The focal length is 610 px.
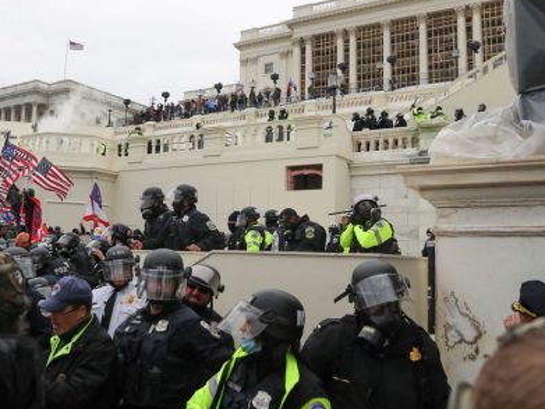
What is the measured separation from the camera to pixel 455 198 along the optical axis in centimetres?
450

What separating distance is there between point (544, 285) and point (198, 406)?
214cm

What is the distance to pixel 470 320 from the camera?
4.43 m

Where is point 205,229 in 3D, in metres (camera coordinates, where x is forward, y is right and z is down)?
(8.52, -0.93, 0.35)

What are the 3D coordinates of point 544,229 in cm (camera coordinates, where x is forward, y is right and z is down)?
(418, 176, 16)

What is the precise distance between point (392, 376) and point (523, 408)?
2658 millimetres

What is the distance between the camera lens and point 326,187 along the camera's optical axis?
1673 centimetres

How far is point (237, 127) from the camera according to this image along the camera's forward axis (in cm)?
1897

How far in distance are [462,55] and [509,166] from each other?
1824 inches

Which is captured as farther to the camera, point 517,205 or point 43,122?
point 43,122

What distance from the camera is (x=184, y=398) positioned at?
152 inches

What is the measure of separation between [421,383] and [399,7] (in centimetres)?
5093

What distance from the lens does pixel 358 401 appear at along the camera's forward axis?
11.2 feet

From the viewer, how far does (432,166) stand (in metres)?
4.45

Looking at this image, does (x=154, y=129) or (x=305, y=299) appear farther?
(x=154, y=129)

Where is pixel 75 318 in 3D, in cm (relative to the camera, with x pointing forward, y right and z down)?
(379, -124, 72)

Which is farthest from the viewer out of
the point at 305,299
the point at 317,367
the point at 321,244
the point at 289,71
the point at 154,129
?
the point at 289,71

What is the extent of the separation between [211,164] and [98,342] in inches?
603

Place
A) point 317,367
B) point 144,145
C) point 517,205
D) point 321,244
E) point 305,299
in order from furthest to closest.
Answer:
point 144,145
point 321,244
point 305,299
point 517,205
point 317,367

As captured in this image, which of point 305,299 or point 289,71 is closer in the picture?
point 305,299

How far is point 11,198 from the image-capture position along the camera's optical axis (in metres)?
13.4

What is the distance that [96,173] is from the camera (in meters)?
20.4

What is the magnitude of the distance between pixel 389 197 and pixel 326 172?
1793 mm
